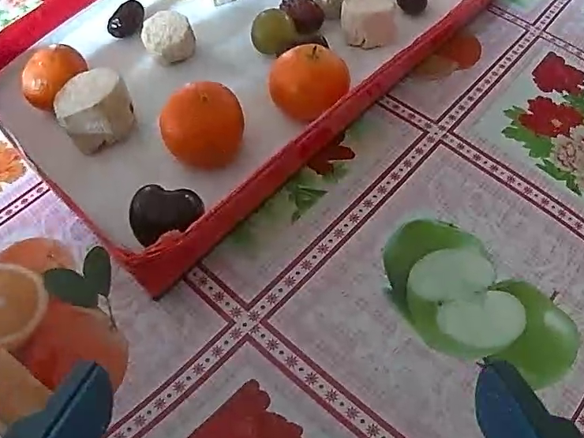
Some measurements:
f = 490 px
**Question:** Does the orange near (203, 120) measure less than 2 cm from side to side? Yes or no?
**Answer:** No

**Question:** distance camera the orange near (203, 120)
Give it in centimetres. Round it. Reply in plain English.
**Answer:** Depth: 19 cm.

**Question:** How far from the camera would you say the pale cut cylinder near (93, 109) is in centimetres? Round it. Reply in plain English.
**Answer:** The pale cut cylinder near (93, 109) sits about 19 cm away.

